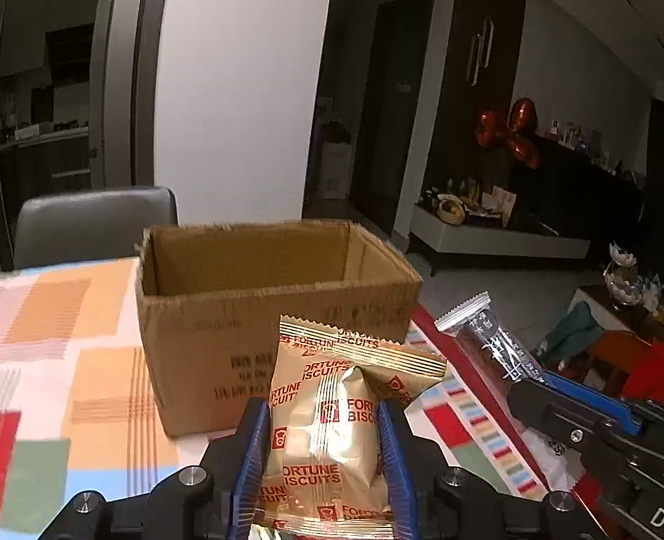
Would you say the spot at pixel (568,235) sits under 2 m away from the camera? Return a boolean.
false
Is the spot at pixel (547,103) more than 5.2 m from where the picture was taken? Return a boolean.
false
the spot at pixel (365,161) further than 7 m from cam
Return a boolean.
false
So which is further, the spot at pixel (486,288) or the spot at pixel (217,139)? Answer in a sentence.
It's the spot at pixel (486,288).
Which of the two, the spot at pixel (241,64) or the spot at pixel (300,197), is further from the camera? Answer in a sentence.
The spot at pixel (300,197) is the more distant one.
Report the point-to-point distance between the spot at pixel (241,64) and the spot at pixel (486,288). Tell me briefly.
Close to 2.05 m.
